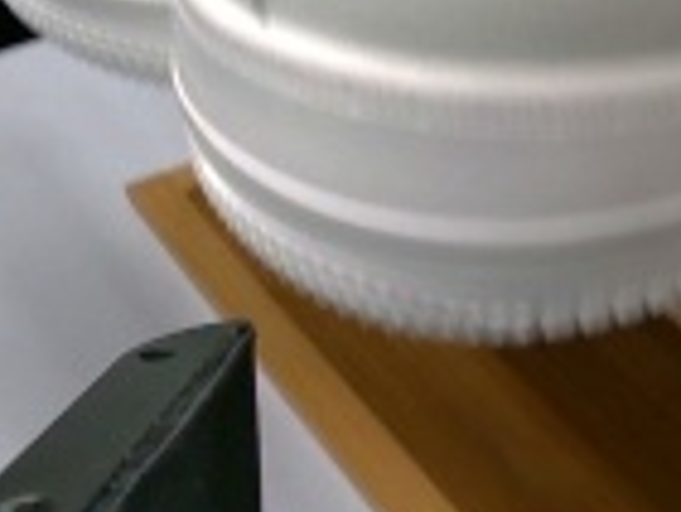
<question>Compared with point (263, 282), is point (190, 422) farther from the camera? Yes or no?</question>
<answer>No</answer>
<question>Which one is less deep in the scene, point (243, 359) or point (572, 74)?</question>
<answer>Point (243, 359)</answer>
<question>Work out whether point (190, 403) or point (99, 176) is the more distant one.</question>
<answer>Point (99, 176)</answer>
<question>What's the distance from my viewpoint to point (55, 123) in inches?</question>
<answer>21.7 inches</answer>
<question>What is the true 3D distance from point (263, 282) to point (190, 403) in inches?</question>
<answer>13.8 inches</answer>
<question>Determine the distance from point (243, 359) to point (572, 74). Answer in inches.</question>
<answer>3.1 inches</answer>
<question>Distance, point (55, 123) to point (190, 422) in inches?</question>
<answer>19.2 inches</answer>
